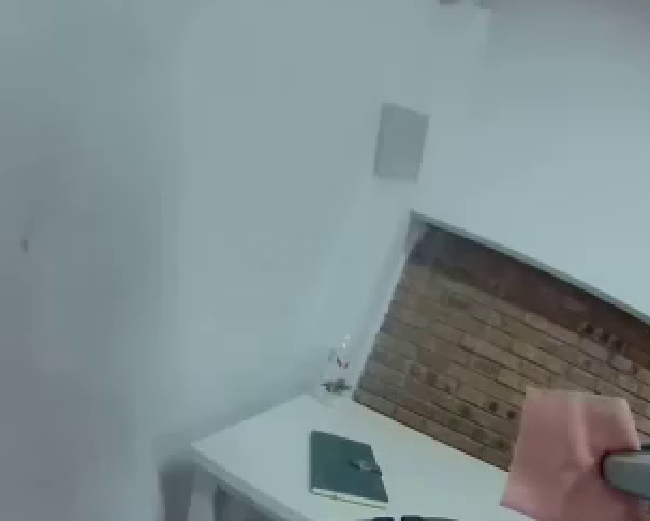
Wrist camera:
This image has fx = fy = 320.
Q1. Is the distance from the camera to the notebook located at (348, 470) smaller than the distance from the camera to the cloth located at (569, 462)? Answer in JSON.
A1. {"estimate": false}

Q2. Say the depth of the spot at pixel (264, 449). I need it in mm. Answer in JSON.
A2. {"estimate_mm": 526}

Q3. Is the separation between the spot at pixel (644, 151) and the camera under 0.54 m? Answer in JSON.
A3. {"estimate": false}

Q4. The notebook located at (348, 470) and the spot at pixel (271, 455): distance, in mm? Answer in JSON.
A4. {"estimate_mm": 146}

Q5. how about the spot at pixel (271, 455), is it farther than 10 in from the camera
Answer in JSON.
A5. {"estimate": true}

